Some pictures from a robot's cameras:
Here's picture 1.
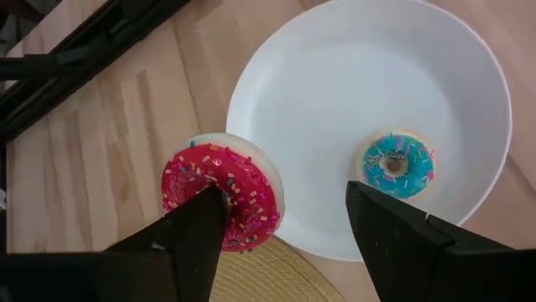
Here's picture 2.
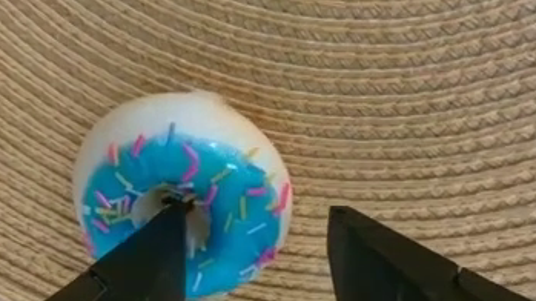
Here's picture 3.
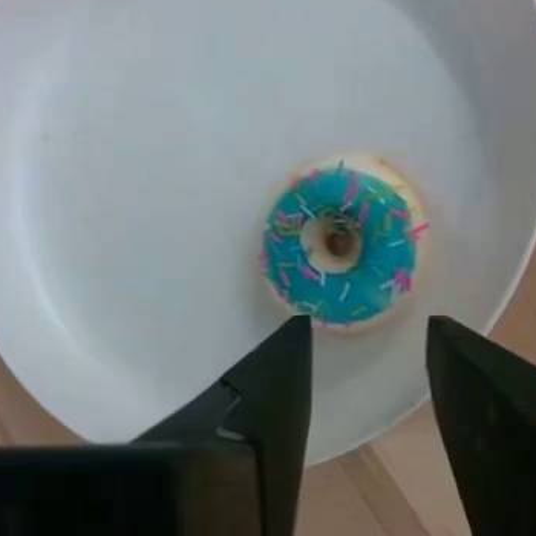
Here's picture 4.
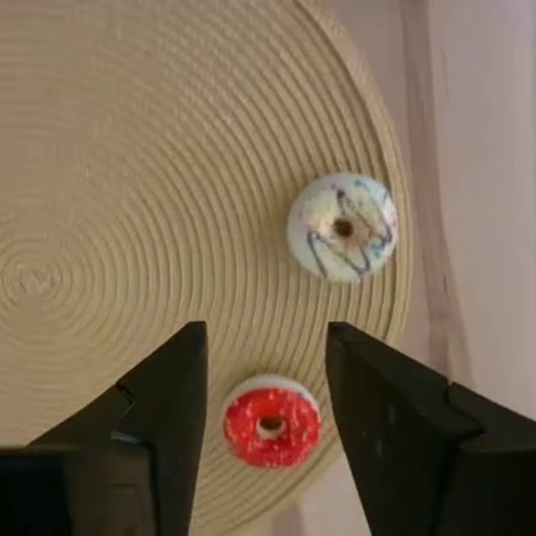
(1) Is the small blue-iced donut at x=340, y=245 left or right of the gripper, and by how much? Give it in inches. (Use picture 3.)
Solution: 0.3in to the left.
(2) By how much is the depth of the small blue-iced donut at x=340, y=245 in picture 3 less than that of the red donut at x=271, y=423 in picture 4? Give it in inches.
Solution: 4.2in.
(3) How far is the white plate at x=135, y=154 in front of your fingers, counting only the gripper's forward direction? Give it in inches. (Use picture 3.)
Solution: About 3.3in.
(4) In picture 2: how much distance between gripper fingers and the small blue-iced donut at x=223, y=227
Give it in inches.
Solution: About 0.5in.
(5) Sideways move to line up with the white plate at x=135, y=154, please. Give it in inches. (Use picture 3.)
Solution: 3.2in to the left.
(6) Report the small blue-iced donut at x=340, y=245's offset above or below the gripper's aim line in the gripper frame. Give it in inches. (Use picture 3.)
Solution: 0.4in up.
